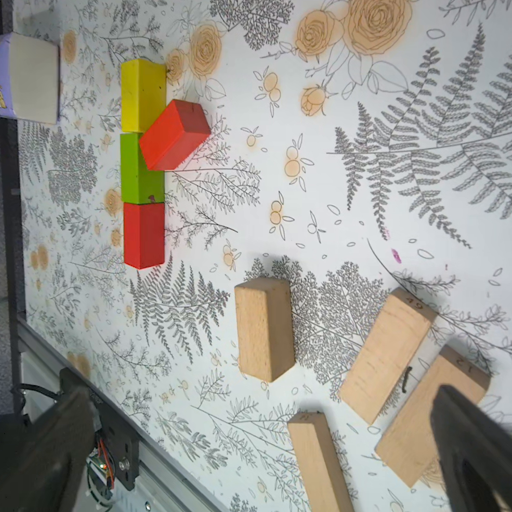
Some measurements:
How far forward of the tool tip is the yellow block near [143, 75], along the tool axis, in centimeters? Looks like 26.2 centimeters.
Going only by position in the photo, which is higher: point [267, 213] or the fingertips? In the photo, point [267, 213] appears higher than the fingertips.
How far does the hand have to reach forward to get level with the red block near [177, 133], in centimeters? 21.1 centimeters from the fingertips.
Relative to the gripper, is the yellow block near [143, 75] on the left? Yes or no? Yes
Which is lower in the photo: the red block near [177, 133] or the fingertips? In the photo, the fingertips appear lower than the red block near [177, 133].
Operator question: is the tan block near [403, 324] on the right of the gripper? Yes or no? Yes
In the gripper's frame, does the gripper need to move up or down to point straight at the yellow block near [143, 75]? Move the gripper up.
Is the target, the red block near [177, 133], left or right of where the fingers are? Left for the red block near [177, 133].
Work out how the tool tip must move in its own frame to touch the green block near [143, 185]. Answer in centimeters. Move 10.8 centimeters left, 4.0 centimeters down and 23.3 centimeters forward.
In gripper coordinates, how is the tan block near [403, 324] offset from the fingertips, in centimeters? The fingertips will meet the tan block near [403, 324] after a gripper-frame move of 7.8 centimeters right, 5.1 centimeters down and 8.2 centimeters forward.
